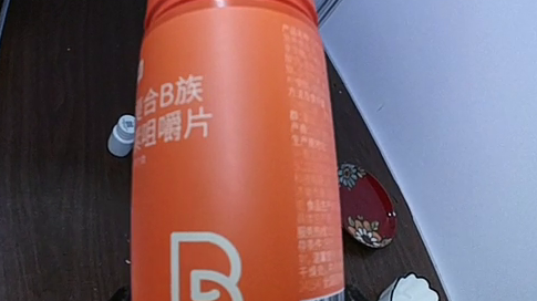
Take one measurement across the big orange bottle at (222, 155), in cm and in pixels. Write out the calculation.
Actual size ≈ 4.6 cm
Edge pixels: (134, 157), (334, 154)
Apparent size = √((334 − 134)² + (157 − 154)²) = 200 px
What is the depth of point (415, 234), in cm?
62.6
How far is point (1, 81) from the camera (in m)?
0.412
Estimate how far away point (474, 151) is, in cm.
59.0
